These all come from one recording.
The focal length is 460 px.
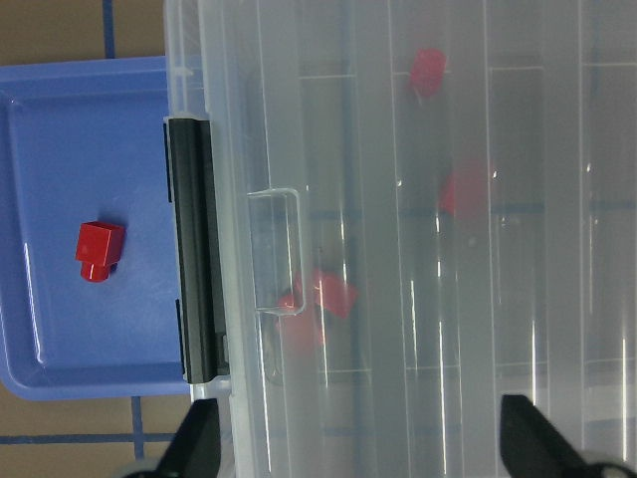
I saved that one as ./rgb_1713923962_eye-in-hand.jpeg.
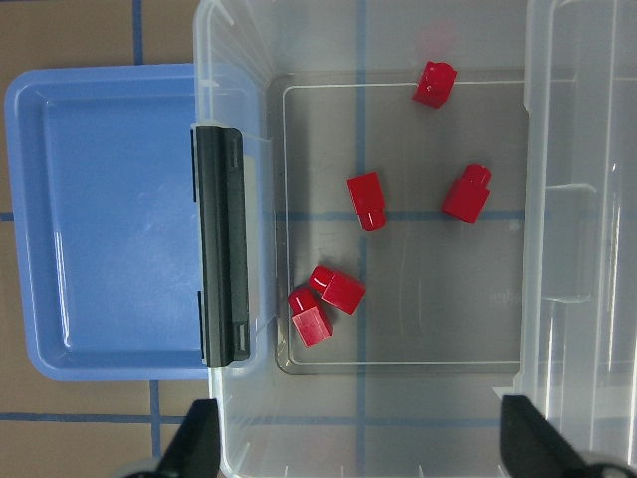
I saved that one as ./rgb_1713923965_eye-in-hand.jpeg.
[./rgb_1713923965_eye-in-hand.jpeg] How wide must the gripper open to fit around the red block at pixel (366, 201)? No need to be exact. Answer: Approximately 32 mm
